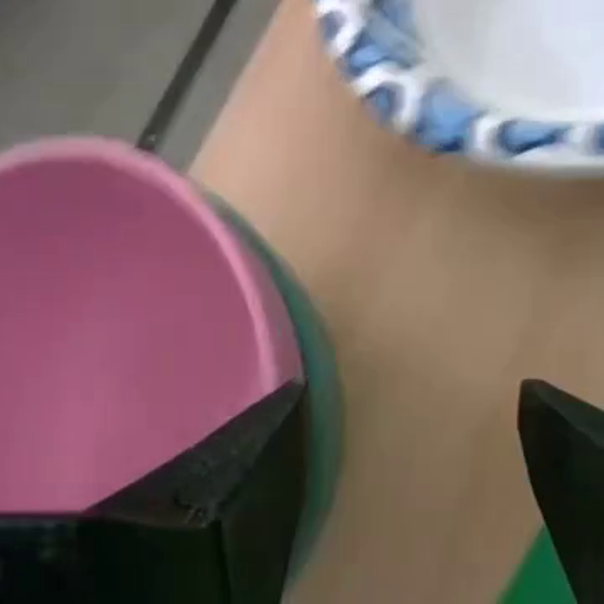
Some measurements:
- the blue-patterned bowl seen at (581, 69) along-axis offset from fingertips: 4.2 in
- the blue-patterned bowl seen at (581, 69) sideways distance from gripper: right 2.5 in
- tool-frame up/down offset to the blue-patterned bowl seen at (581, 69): up 2.7 in
